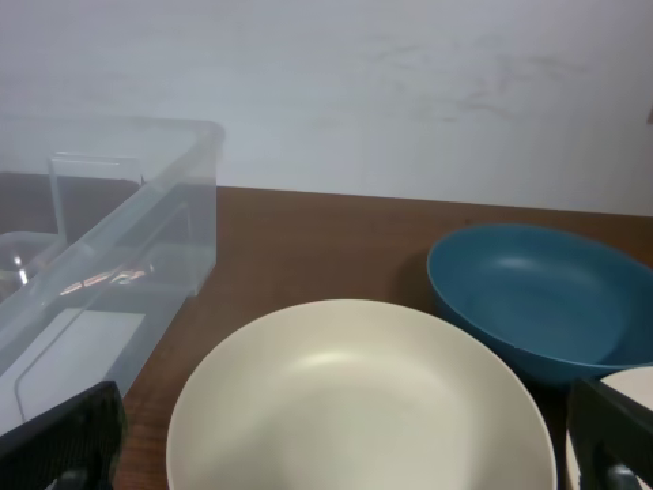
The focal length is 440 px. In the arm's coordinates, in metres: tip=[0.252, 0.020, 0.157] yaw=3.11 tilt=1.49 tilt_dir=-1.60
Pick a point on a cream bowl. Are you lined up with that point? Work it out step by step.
Cream bowl: pixel (361, 407)
Going straight down, the gripper lands: below the picture
Offset right in the picture ≈ 0.023 m
Offset up in the picture ≈ 0.142 m
Picture right, in the arm's axes = (cos(yaw), sin(yaw)) = (cos(3.11), sin(3.11)) = (-1.000, 0.032)
Picture up, in the arm's axes = (-sin(yaw), cos(yaw)) = (-0.032, -1.000)
Move = offset right × picture right + offset up × picture up = 0.023 × (-1.000, 0.032) + 0.142 × (-0.032, -1.000) = (-0.028, -0.141) m
New position = tip + move = (0.252, 0.020) + (-0.028, -0.141) = (0.224, -0.121) m
Length of the move = √((-0.028)² + (-0.141)²) = 0.144 m
Lined up (within 0.02 m)? 0.144 ≥ 0.02, so no
